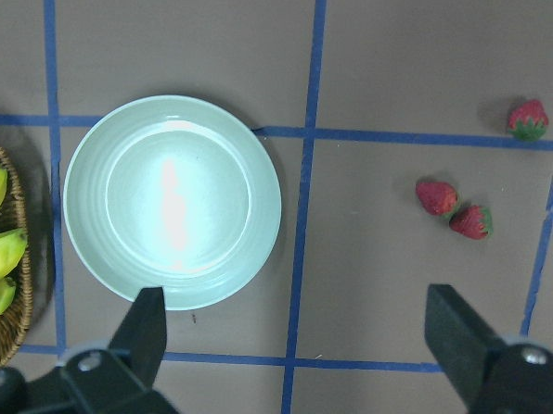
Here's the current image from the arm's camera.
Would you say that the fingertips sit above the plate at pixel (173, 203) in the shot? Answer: no
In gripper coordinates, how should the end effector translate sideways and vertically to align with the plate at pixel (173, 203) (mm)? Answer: 103 to the left and 26 down
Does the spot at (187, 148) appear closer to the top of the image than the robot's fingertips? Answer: yes
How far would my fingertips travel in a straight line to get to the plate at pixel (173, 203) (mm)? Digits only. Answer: 272
